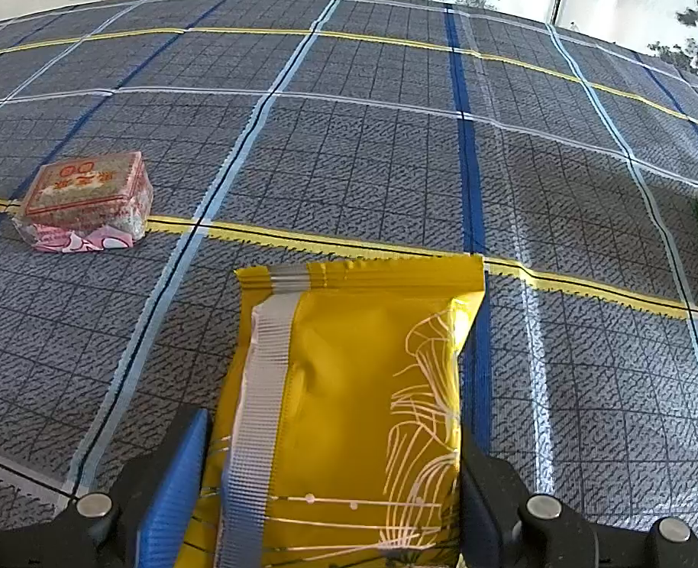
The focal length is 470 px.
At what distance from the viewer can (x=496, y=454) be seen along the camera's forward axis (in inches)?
4.72

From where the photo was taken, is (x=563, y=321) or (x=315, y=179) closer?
(x=563, y=321)

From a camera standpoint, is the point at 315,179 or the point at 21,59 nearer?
the point at 315,179

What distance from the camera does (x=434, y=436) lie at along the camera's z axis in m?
0.095

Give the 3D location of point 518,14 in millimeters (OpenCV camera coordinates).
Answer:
(358, -552, 810)

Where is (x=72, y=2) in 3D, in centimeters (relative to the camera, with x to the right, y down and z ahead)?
(-62.7, -66.2, 80.7)

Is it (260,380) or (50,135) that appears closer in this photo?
(260,380)

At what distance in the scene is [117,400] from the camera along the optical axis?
124 mm

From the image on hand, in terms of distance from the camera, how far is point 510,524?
0.235 ft

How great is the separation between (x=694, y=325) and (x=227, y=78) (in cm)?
27.7

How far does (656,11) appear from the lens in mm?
719

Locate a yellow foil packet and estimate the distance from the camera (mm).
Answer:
(348, 435), 99 mm

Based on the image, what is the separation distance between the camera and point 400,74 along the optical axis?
27.0cm

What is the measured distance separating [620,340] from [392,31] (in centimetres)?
28.2

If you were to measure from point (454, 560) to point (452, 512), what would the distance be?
1.1 cm

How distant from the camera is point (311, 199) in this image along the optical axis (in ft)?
0.607

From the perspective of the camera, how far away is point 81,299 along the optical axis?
146mm

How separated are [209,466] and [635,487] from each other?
0.121 meters
